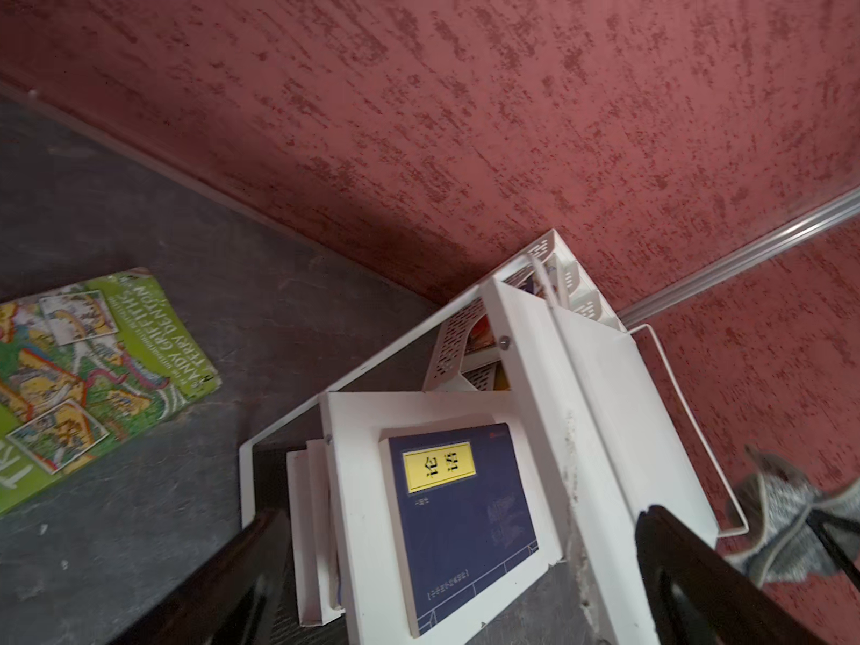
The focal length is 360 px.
**how much further forward from the fingertips to the cloth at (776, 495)
(Unit: cm) Just the number.**
19.5

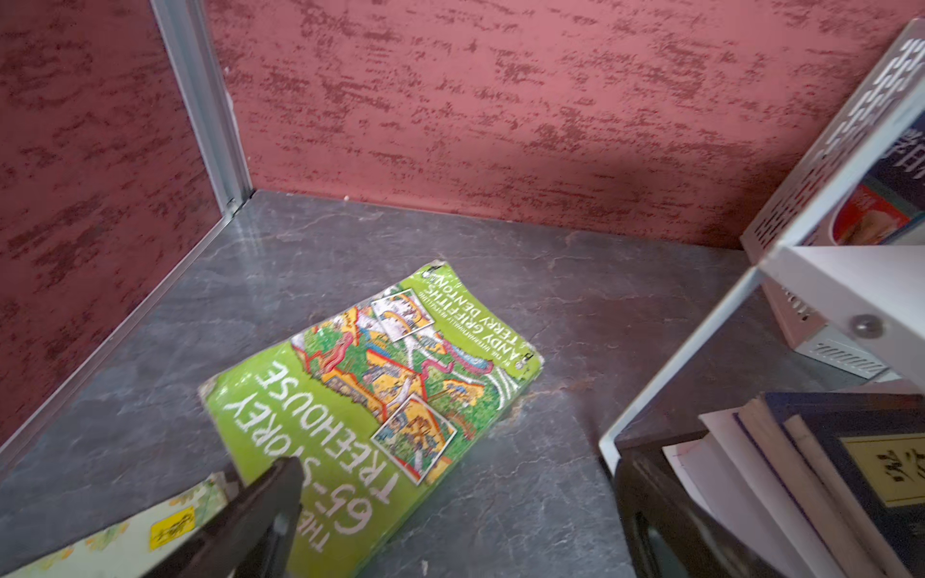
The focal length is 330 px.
**how much further forward from the fingertips to the green paperback
(Unit: cm) Just the number.**
9.6

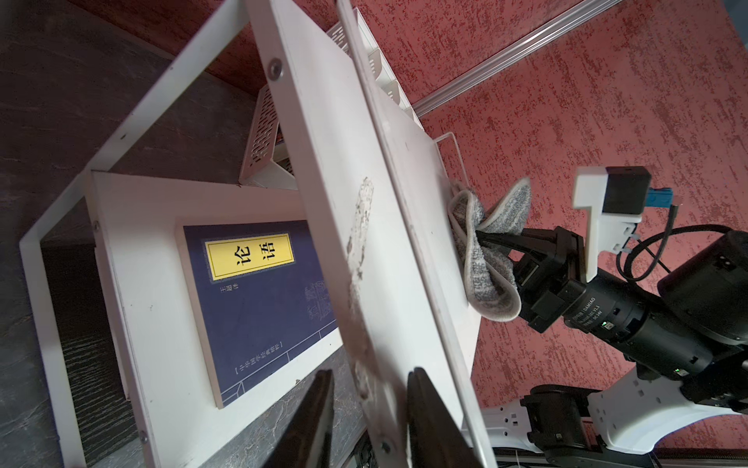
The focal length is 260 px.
**how much further forward from the fingertips to the cloth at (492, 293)
(Unit: cm) Just the number.**
13.0

